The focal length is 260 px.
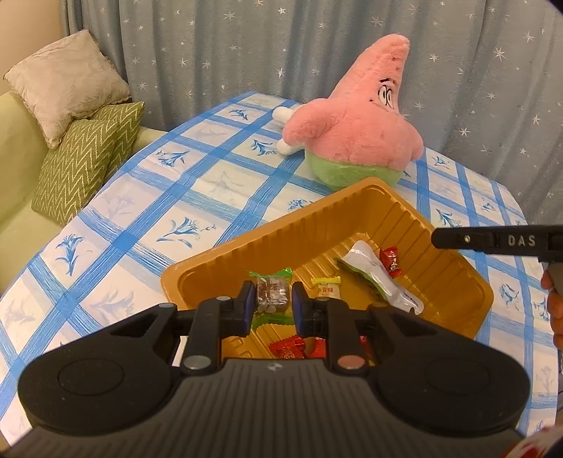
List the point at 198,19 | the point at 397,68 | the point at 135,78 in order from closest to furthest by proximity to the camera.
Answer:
the point at 397,68 < the point at 198,19 < the point at 135,78

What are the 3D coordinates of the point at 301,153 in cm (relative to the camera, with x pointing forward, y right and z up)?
(45.1, 4.7, 12.2)

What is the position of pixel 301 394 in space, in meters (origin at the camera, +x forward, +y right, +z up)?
(0.049, 0.006, -0.038)

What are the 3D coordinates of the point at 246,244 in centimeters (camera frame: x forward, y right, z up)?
(22.8, -2.5, -1.9)

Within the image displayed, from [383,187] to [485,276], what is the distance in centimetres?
22.7

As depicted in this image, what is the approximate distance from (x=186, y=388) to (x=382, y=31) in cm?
75.4

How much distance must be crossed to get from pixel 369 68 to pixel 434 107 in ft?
1.019

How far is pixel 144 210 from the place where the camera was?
0.328m

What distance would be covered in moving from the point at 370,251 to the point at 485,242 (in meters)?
0.155

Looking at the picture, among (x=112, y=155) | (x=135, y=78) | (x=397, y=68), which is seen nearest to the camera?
(x=397, y=68)

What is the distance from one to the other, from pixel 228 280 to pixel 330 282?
0.363 feet

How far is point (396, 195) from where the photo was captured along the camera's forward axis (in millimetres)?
292

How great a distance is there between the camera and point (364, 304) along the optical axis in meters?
0.265

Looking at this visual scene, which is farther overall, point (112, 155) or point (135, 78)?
point (135, 78)

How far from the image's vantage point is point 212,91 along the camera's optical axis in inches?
30.12

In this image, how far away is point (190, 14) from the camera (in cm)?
57.1

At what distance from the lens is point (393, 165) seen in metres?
0.322

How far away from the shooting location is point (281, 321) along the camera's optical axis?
5.53 inches

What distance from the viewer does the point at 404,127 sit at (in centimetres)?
31.3

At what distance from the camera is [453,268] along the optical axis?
0.242m

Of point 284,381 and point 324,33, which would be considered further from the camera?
point 324,33

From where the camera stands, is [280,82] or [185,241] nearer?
[185,241]

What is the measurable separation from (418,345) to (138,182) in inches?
15.96
